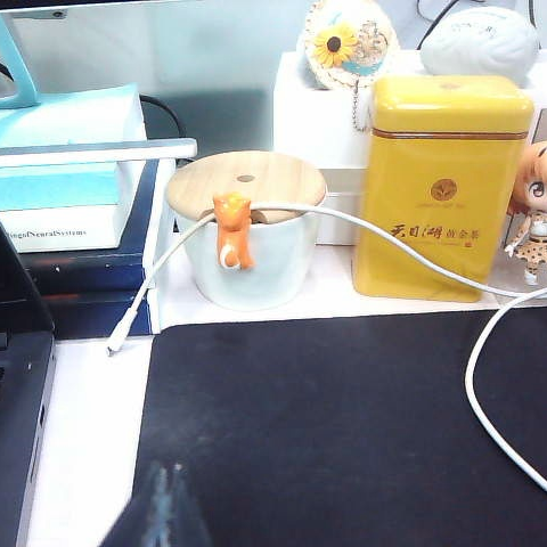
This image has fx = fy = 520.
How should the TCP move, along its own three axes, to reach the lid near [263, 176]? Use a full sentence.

The fingertips will meet the lid near [263, 176] after a gripper-frame move of 3.2 cm right, 4.2 cm down and 26.1 cm forward.

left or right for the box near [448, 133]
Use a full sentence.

To bring the tool in line with the box near [448, 133], nudge it right.

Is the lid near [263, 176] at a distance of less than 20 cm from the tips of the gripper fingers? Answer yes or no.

No

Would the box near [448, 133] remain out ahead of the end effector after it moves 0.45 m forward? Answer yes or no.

No

